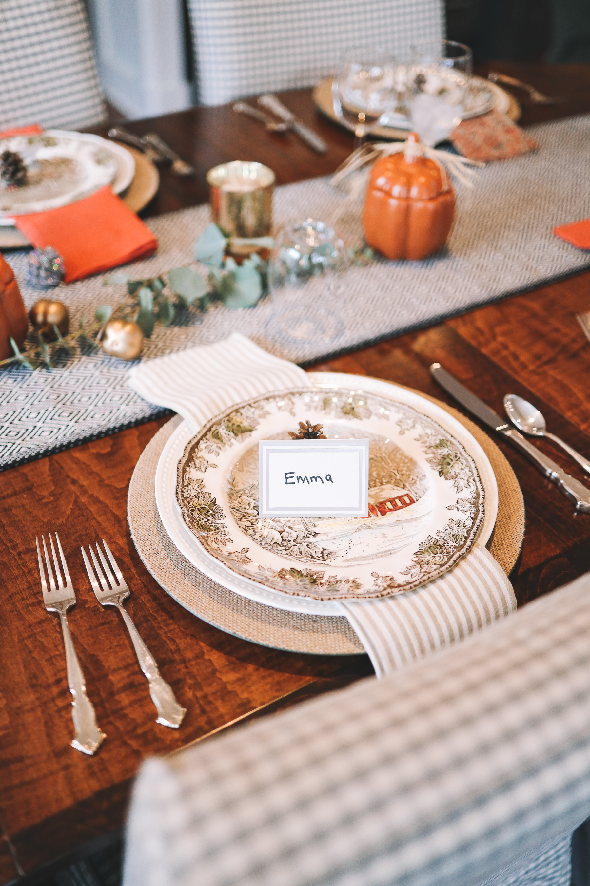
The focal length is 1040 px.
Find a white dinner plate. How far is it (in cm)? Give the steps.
Location: (383, 522)
Endpoints: (168, 530), (492, 474)
Apparent span = √((492 - 168)² + (530 - 474)²) = 329 px
Actual span ≈ 28.4 cm
Depth = focal length · actual span / apparent span = 1040 · 28.4 / 329 = 89.8 cm
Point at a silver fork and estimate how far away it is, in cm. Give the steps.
Location: (74, 671)
Endpoints: (44, 536), (90, 752)
Apparent span = √((90 - 44)² + (752 - 536)²) = 221 px
Actual span ≈ 16.4 cm
Depth = focal length · actual span / apparent span = 1040 · 16.4 / 221 = 77.2 cm
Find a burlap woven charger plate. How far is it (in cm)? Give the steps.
Location: (263, 615)
Endpoints: (151, 572), (523, 535)
Apparent span = √((523 - 151)² + (572 - 535)²) = 374 px
Actual span ≈ 30.3 cm
Depth = focal length · actual span / apparent span = 1040 · 30.3 / 374 = 84.3 cm
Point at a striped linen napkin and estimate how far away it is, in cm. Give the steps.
Location: (370, 619)
Endpoints: (181, 351), (460, 638)
Apparent span = √((460 - 181)² + (638 - 351)²) = 400 px
Actual span ≈ 32.0 cm
Depth = focal length · actual span / apparent span = 1040 · 32.0 / 400 = 83.2 cm
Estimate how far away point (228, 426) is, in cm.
96.8
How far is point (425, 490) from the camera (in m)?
0.92
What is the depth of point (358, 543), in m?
0.88
